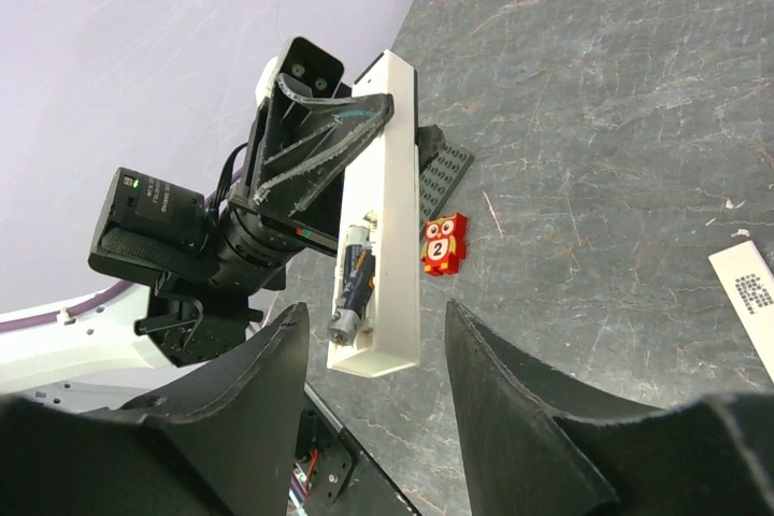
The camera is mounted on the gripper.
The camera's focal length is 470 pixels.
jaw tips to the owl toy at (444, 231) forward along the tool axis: 28.7 centimeters
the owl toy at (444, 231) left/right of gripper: Right
